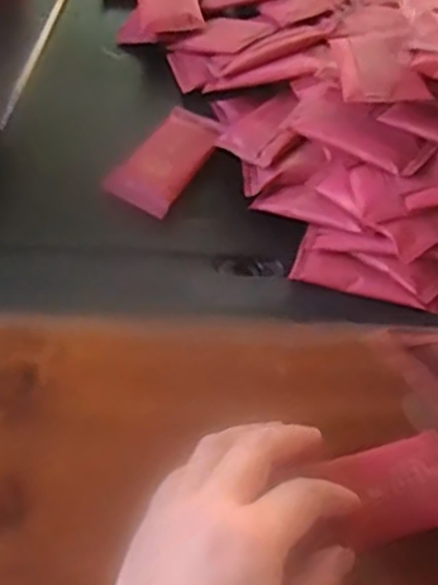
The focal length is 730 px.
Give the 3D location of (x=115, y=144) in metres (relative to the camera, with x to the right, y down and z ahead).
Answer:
(-0.075, -0.107, 0.532)

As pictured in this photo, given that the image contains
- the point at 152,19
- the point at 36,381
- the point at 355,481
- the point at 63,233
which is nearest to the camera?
the point at 355,481

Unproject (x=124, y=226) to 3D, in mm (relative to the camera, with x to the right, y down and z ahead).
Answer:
(-63, -44, 484)

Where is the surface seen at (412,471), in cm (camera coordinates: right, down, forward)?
(9.2, 8.6, 35.2)

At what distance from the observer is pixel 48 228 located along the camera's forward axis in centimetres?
48.9

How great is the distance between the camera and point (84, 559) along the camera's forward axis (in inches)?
14.02

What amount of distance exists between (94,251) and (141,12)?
8.81 inches

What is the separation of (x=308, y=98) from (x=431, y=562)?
28.8cm

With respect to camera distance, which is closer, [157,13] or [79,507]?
[79,507]

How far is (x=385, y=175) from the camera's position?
43.5 cm

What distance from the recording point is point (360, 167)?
0.450 metres

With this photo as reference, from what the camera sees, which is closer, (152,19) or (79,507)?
(79,507)

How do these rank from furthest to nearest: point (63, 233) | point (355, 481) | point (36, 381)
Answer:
point (63, 233) > point (36, 381) > point (355, 481)

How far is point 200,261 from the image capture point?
0.469 m

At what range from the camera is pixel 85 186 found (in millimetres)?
509

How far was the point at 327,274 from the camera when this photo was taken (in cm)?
45.7

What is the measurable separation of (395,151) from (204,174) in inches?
5.07

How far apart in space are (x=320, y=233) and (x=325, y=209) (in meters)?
0.015

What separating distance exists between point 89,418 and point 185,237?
0.476 ft

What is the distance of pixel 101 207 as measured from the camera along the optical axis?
19.47 inches

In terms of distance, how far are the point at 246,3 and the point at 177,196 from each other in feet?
0.617

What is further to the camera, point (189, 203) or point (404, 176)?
point (189, 203)

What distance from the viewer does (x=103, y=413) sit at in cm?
39.5
